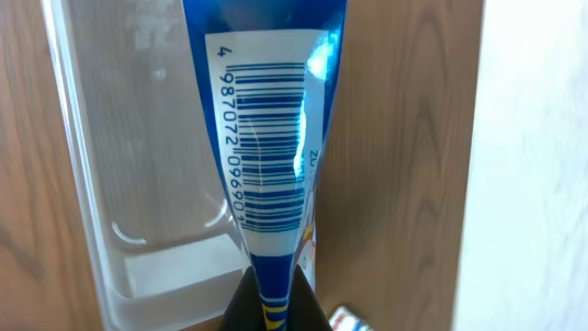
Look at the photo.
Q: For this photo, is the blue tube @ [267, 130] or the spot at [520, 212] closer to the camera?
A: the blue tube @ [267, 130]
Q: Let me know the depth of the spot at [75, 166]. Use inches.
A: 10.2 inches
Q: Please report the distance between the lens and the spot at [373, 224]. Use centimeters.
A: 45.7 centimeters
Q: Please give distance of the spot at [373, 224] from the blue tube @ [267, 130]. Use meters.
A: 0.411 meters
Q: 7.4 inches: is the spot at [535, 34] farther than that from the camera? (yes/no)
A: yes
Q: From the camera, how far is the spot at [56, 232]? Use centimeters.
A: 26.4 centimeters
